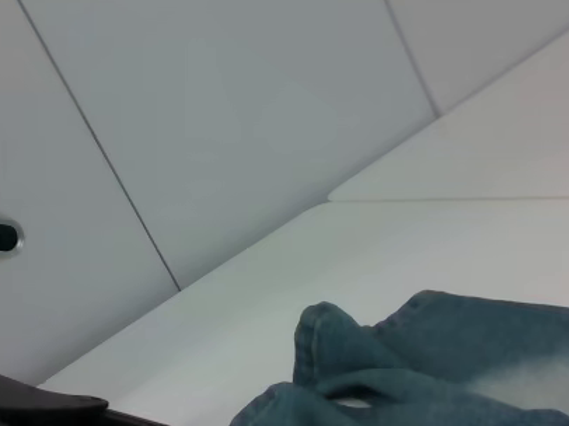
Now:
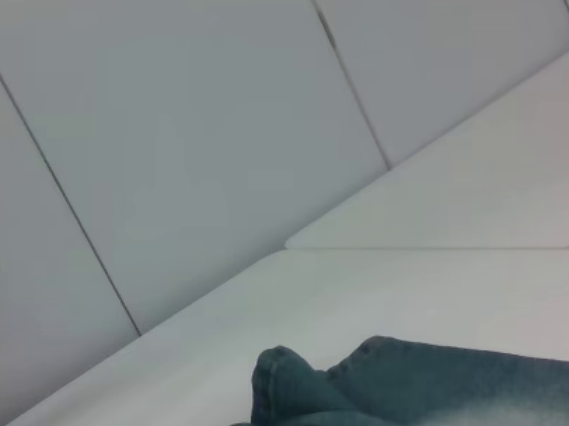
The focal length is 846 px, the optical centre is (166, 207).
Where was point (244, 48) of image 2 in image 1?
out of view
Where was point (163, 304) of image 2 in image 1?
[203, 260]
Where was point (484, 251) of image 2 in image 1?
[541, 200]
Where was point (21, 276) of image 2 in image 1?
[59, 233]
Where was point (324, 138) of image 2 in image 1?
[369, 86]
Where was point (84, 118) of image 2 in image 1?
[120, 70]
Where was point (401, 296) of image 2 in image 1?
[452, 248]
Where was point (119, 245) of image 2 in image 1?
[158, 201]
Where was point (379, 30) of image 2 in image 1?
out of view
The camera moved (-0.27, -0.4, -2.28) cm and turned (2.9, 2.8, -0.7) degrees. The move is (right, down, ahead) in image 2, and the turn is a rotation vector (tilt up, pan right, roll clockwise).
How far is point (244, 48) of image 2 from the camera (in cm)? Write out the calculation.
In image 1: out of view, so can't triangulate
Estimated depth ≈ 101.5 cm
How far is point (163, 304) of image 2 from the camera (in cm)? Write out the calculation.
In image 1: (203, 260)
Lens distortion: small
Without the rotation = (203, 260) rotated by (-2.9, -2.8, 0.7) degrees = (161, 303)
Parallax in x = 161 - 163 = -2 px, too small to triangulate
Estimated depth ≈ 98.7 cm
